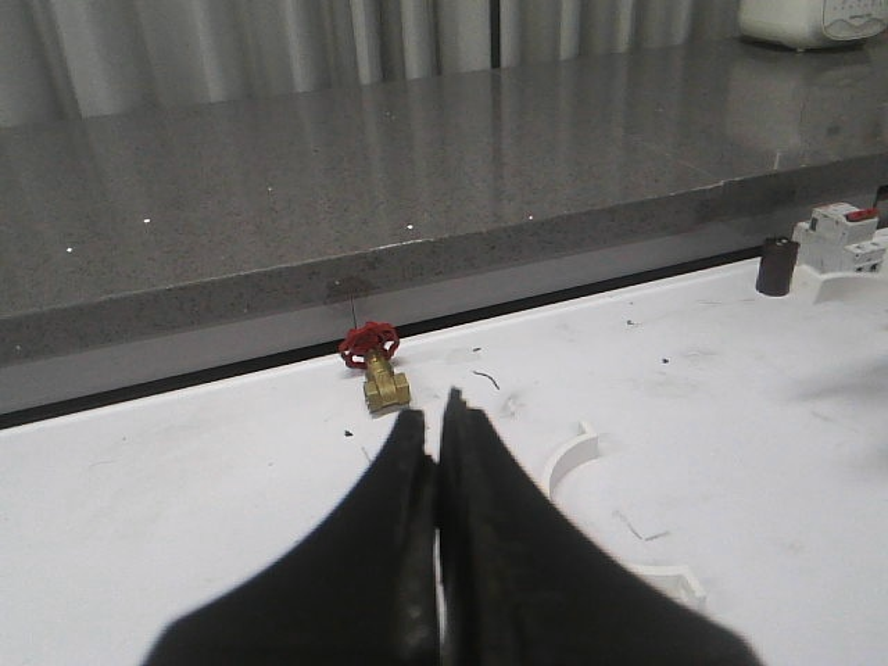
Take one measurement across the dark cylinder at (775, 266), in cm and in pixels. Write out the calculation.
Real span ≈ 5.5 cm
Opposite edges: (769, 294), (783, 237)
Span in pixels = √((783 - 769)² + (294 - 237)²) = 59 px
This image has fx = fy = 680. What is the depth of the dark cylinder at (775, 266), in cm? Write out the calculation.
Depth = focal length × real span / span in pixels = 680 × 5.5 / 59 = 63.4 cm
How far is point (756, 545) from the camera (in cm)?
41.1
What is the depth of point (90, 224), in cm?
66.5
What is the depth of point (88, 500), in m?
0.477
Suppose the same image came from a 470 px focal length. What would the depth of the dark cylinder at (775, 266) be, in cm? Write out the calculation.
Depth = focal length × real span / span in pixels = 470 × 5.5 / 59 = 43.8 cm
